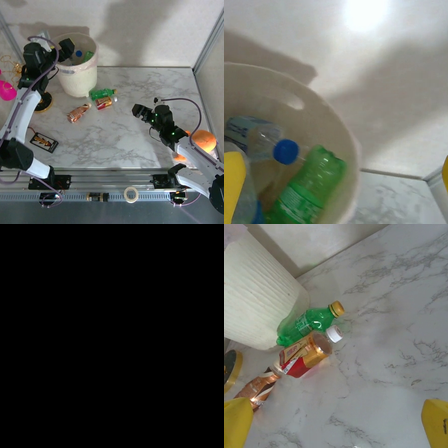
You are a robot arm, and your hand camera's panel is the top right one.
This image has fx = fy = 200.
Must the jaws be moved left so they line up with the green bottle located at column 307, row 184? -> Yes.
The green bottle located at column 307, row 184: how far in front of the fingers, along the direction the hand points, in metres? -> 0.110 m.
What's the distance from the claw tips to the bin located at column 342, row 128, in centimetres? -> 23.5 cm.
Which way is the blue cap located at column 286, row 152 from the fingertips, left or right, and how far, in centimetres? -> 7.7 cm left.
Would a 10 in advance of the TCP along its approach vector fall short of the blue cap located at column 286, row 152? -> No.
